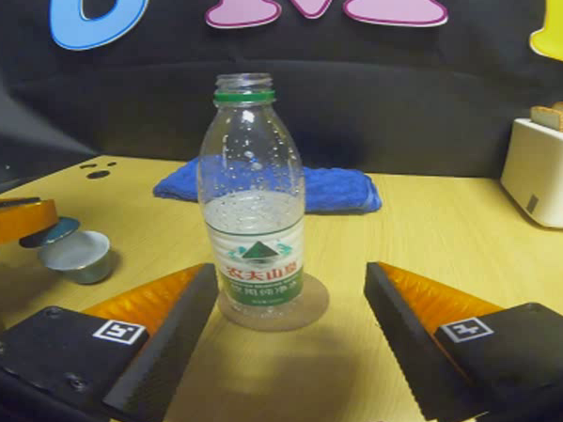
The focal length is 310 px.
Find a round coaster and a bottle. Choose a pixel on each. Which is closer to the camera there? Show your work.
Round coaster: at (307, 305), depth ≈ 25.8 cm
Bottle: at (248, 162), depth ≈ 16.9 cm
Compare the depths: 16.9 < 25.8
Closer: bottle
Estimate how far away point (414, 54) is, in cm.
44.7
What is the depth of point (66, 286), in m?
0.265
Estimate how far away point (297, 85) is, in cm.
52.3
